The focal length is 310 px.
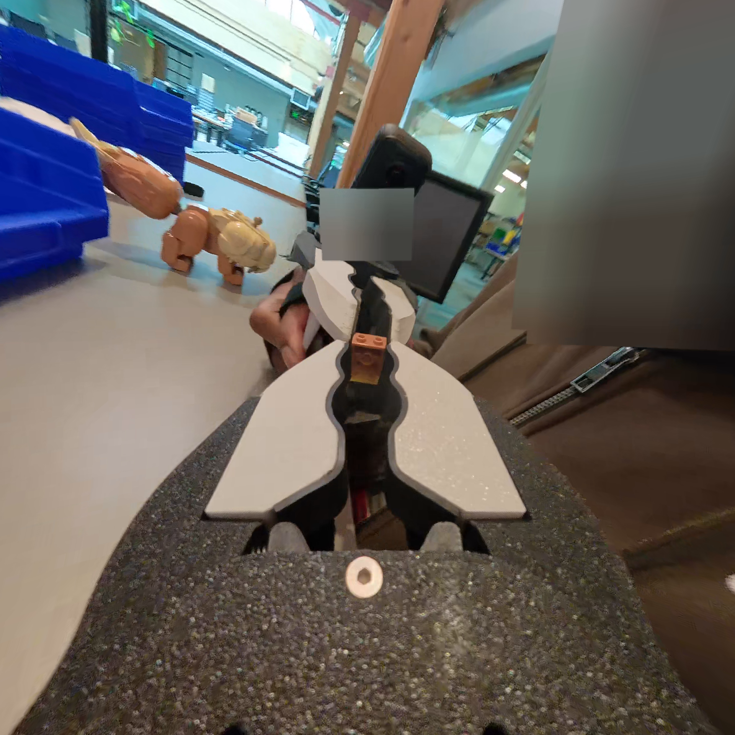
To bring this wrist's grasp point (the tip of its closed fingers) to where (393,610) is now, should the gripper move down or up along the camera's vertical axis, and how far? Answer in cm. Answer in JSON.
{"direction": "down", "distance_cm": 4.6}

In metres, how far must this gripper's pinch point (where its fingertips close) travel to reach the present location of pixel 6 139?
0.382

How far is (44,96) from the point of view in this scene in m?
0.665

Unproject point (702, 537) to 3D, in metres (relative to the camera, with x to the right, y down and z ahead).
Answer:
(0.115, 0.058, 0.106)

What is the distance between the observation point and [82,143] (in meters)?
0.271

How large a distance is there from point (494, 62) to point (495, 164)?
1354mm

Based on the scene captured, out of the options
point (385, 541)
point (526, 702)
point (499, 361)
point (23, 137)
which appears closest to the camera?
point (526, 702)

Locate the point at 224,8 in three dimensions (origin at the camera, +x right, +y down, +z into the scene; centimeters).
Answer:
(-218.6, -547.8, 470.2)

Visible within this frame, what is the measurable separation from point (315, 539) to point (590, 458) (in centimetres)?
14.6

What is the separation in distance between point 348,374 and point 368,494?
4.98 inches

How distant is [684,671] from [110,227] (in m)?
0.585

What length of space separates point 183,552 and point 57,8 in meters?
7.822

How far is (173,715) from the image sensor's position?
0.037 m

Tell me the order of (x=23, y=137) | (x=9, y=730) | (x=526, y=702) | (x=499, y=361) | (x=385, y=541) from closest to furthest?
(x=526, y=702) < (x=9, y=730) < (x=385, y=541) < (x=499, y=361) < (x=23, y=137)

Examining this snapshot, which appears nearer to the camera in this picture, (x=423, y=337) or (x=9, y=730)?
(x=9, y=730)

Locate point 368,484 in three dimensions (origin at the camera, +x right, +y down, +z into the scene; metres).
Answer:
(0.000, 0.085, 0.225)

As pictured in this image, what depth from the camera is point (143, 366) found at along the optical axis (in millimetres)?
227

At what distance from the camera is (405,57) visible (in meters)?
1.347

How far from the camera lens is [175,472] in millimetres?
71

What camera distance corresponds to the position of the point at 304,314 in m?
0.198

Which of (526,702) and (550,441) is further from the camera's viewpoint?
(550,441)

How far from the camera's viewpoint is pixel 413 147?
0.678 feet

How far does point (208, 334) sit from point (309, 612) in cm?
29.0

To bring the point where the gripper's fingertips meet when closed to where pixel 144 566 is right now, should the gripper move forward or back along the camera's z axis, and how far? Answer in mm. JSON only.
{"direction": "back", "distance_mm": 89}

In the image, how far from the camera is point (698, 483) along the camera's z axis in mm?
115

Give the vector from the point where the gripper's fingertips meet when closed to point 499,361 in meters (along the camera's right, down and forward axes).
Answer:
(0.097, 0.005, 0.080)

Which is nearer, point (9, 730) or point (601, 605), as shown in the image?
point (601, 605)
